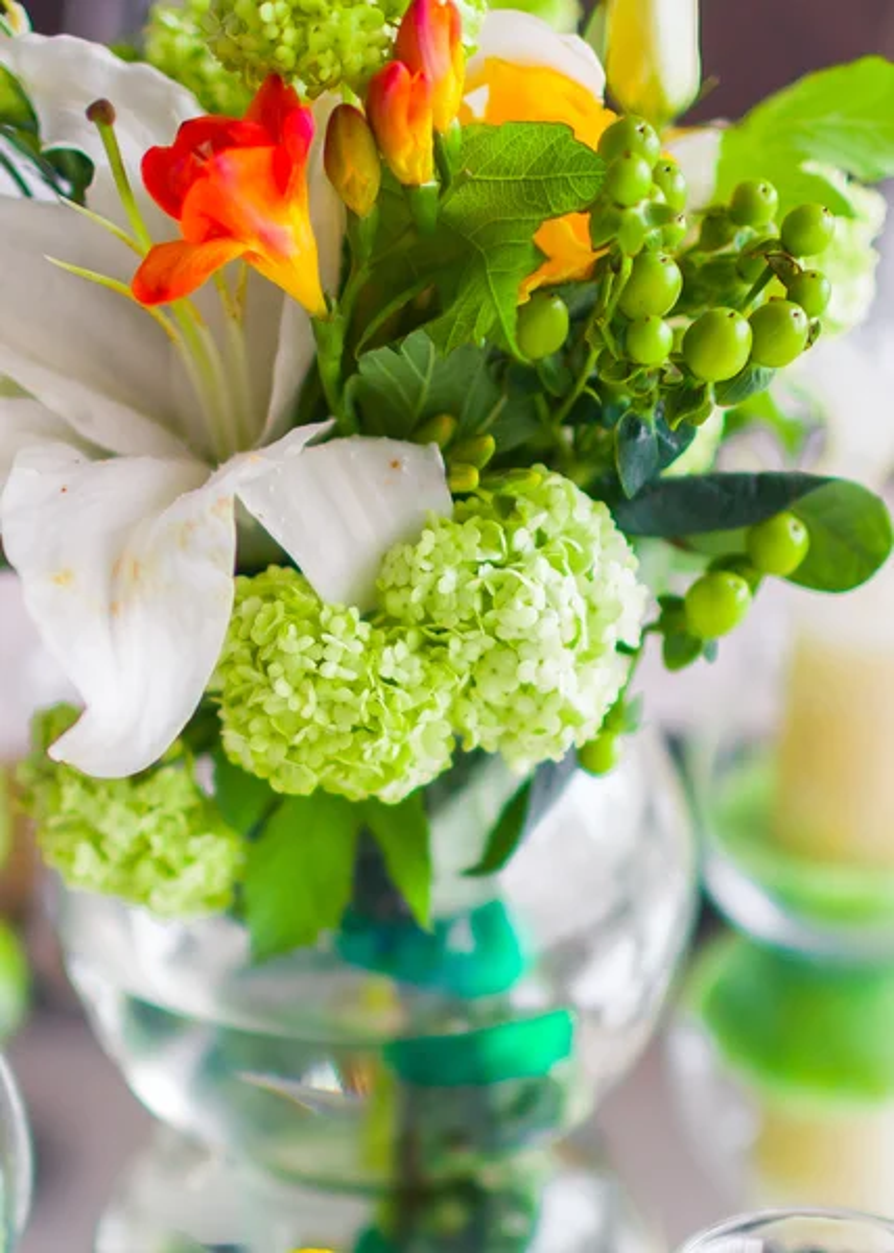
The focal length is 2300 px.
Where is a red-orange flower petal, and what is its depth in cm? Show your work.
Location: (237, 201)
Opposite edges: (180, 297), (285, 84)
Apparent size = sqrt((285 - 180)^2 + (297 - 84)^2) = 237 px
Physical size: about 5.5 cm
Distance = focal length * physical size / apparent size = 2300 * 5.5 / 237 = 53.4 cm
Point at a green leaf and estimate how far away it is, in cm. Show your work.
Location: (504, 222)
Opposite edges: (448, 351), (548, 124)
Apparent size = sqrt((548 - 448)^2 + (351 - 124)^2) = 248 px
Physical size: about 6.0 cm
Distance = focal length * physical size / apparent size = 2300 * 6.0 / 248 = 55.6 cm
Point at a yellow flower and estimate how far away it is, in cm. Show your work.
Location: (542, 95)
Opposite edges: (521, 13), (575, 278)
Apparent size = sqrt((575 - 521)^2 + (278 - 13)^2) = 270 px
Physical size: about 6.9 cm
Distance = focal length * physical size / apparent size = 2300 * 6.9 / 270 = 58.8 cm
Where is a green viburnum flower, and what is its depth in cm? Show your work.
Location: (523, 615)
Opposite edges: (496, 493), (554, 759)
Apparent size = sqrt((554 - 496)^2 + (759 - 493)^2) = 272 px
Physical size: about 6.6 cm
Distance = focal length * physical size / apparent size = 2300 * 6.6 / 272 = 55.8 cm
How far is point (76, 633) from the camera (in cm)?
54.5
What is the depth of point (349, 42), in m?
0.538
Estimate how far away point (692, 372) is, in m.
0.549
